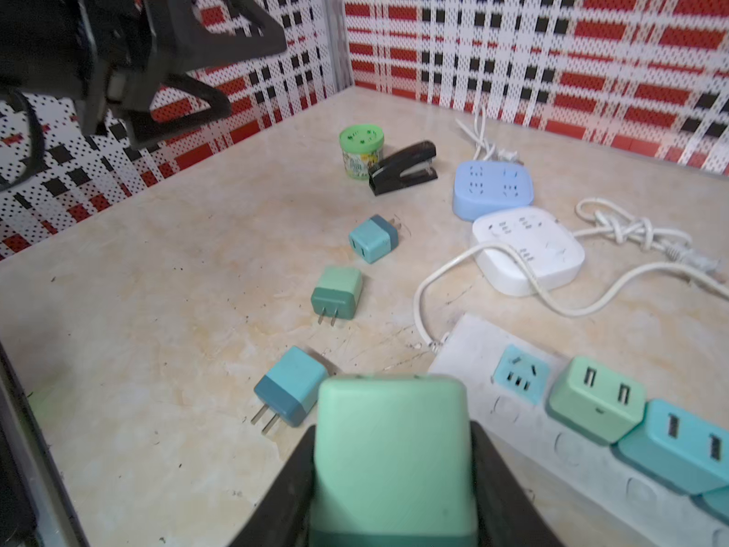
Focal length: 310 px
Q1. Were the white socket block seen at <527, 228> exchanged with an item placed at the very middle of the picture, in which direction, left or right, would the white socket block seen at <527, 228> be carried?
A1. Left.

Q2. Pushing the power strip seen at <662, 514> rightward: does that bring it nearer the image centre?
A2. No.

Q3. If the box drawn around the green plug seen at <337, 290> is expanded until it covers the power strip too, which vertical edge of the box stays where it was, the right or left one?
A3. Left.

Q4. Trading the positions of the green plug and the white socket block seen at <527, 228>, which of them, the green plug or the white socket block seen at <527, 228>, moves to the right?
A4. The green plug.

Q5. A list sorted from nearest to farthest from the camera puts the white socket block seen at <527, 228> before the power strip. Is that order wrong or correct?
A5. Wrong.

